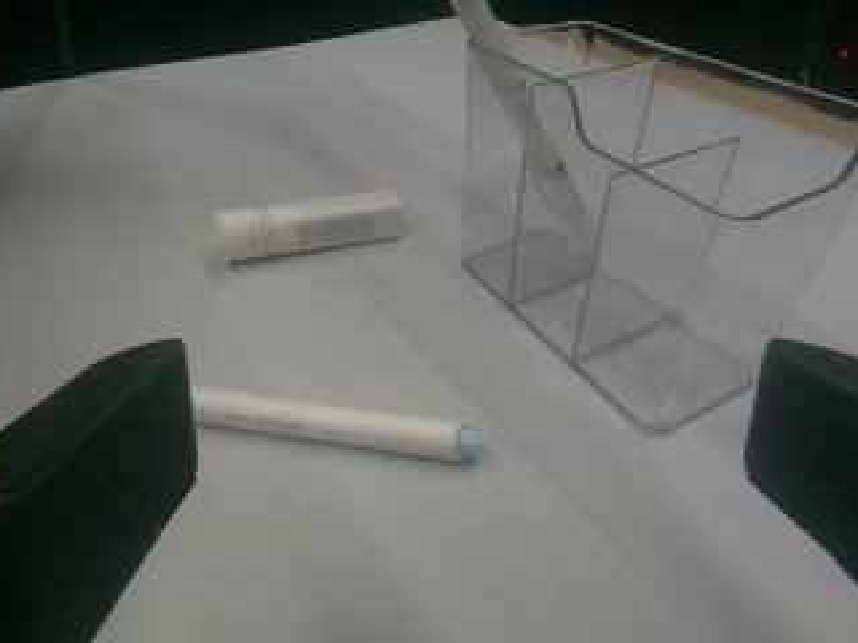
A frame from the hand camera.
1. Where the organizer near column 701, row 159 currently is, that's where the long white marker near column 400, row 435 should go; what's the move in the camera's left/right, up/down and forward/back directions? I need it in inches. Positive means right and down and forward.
(3.9, -3.5, 0.0)
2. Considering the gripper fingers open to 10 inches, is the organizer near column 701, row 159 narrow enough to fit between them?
yes
